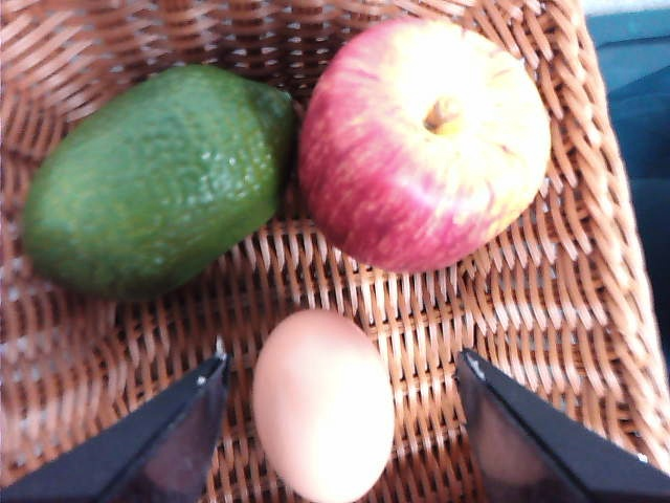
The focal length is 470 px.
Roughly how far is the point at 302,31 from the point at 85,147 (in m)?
0.08

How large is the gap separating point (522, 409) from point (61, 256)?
0.11 m

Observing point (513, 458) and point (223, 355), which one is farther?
point (223, 355)

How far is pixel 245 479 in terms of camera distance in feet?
0.56

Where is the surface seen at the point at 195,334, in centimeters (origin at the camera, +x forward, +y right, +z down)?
(16.7, -5.4, 2.9)

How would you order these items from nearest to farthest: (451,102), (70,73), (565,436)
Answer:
(565,436) < (451,102) < (70,73)

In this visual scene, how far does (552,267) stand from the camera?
0.16 meters

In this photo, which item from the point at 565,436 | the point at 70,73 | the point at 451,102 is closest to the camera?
the point at 565,436

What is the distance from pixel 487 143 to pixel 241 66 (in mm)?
92

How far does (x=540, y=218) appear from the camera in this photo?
159 millimetres

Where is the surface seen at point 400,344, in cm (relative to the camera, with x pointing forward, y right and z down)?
(18.1, 2.0, 3.6)

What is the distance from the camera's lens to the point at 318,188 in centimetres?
13.0

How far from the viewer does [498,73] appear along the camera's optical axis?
12.5cm

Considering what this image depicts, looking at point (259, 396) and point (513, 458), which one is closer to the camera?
point (513, 458)

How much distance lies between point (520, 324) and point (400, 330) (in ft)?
0.14

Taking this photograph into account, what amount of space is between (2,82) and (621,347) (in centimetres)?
19.7

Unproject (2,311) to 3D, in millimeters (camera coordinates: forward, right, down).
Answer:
(126, -91, 16)

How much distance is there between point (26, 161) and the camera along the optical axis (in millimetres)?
143

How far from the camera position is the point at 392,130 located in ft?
0.37

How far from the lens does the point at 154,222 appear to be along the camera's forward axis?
0.12 metres

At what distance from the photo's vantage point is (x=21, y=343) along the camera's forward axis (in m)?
0.13

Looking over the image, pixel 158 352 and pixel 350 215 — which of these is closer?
pixel 350 215

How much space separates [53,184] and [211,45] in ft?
0.23
